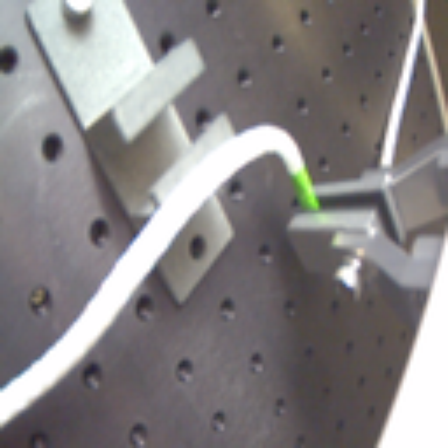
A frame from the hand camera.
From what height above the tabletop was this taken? 112 millimeters.
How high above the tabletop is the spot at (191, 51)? 28 millimeters.
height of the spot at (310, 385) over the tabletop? 0 millimeters.
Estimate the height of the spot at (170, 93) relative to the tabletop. 28 millimeters.
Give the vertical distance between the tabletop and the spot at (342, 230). 46 millimeters.
